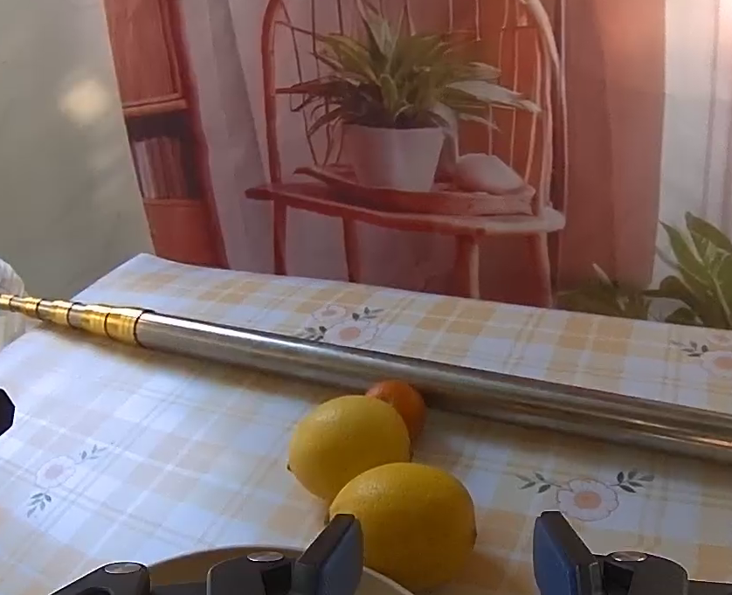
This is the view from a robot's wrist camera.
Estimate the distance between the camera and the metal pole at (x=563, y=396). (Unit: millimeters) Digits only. 336
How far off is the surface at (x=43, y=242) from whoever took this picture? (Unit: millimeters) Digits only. 1292
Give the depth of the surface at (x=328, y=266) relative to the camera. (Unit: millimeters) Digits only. 961
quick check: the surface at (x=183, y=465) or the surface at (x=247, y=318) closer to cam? surface at (x=183, y=465)
